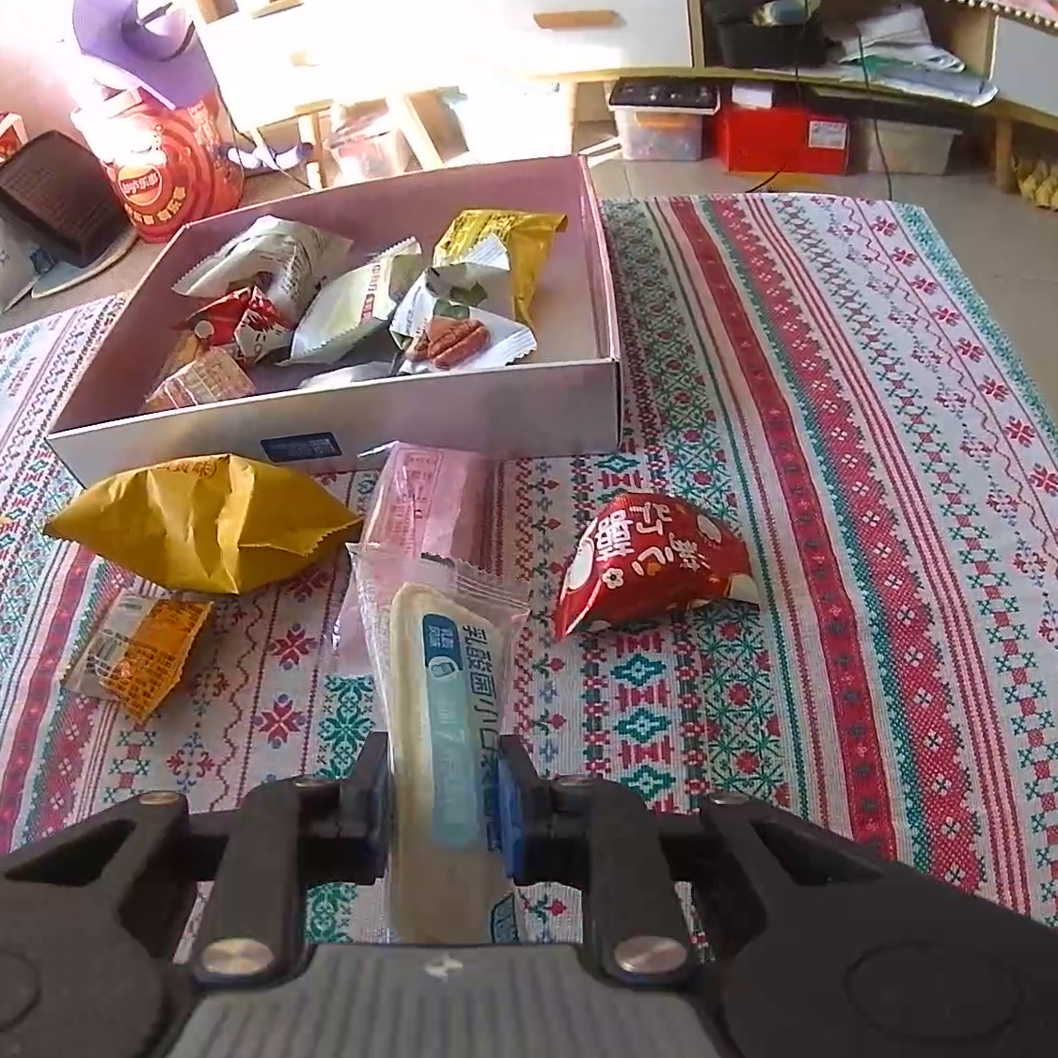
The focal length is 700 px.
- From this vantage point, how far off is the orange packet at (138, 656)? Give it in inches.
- It's about 9.2in away.
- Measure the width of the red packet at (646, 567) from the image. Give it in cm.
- Maybe 3.9cm.
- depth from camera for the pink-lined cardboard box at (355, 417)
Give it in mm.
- 254mm.
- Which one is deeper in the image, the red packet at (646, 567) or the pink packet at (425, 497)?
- The pink packet lies farther out.
